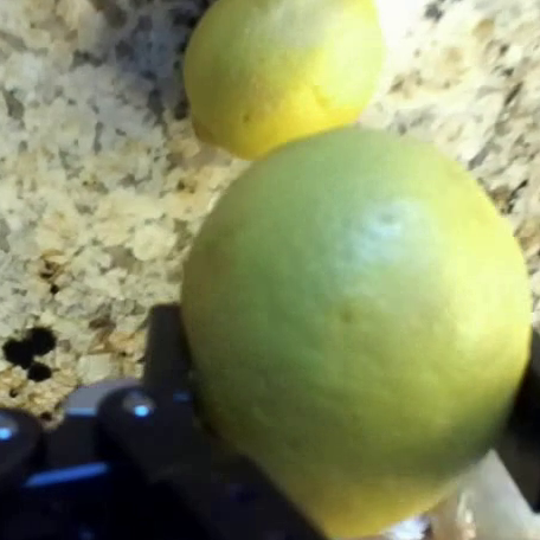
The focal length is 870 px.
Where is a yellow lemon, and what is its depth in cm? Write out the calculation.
Location: (285, 43)
Edge pixels: (186, 91), (378, 20)
Size in pixels = sqrt((378 - 186)^2 + (91 - 20)^2) = 205 px
Physical size ≈ 6.4 cm
Distance from the camera = focal length * physical size / size in pixels = 870 * 6.4 / 205 = 27.2 cm
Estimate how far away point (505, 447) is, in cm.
15.4
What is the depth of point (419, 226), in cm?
12.4
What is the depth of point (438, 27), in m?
0.33
